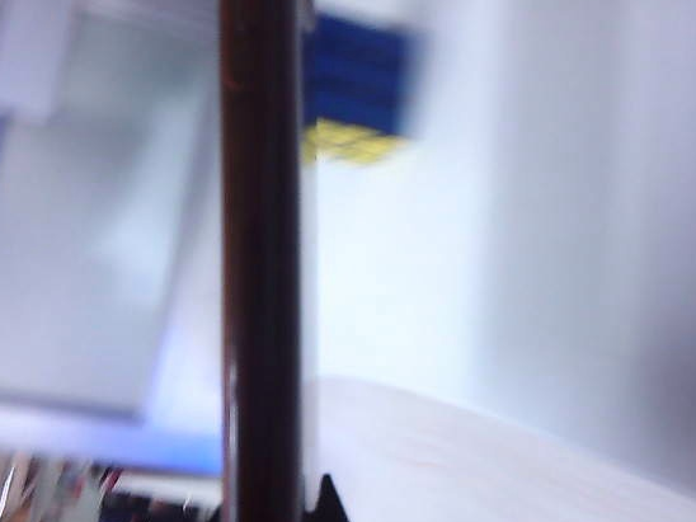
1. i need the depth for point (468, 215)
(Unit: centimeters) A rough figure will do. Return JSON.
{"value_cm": 22}
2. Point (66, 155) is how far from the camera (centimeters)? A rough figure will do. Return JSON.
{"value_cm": 75}
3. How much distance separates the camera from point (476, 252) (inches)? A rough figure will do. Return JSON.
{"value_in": 8}
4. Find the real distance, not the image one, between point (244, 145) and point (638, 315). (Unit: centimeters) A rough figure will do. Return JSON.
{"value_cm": 10}
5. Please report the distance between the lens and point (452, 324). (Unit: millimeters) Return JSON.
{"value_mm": 218}
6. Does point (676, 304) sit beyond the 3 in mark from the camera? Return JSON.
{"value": true}
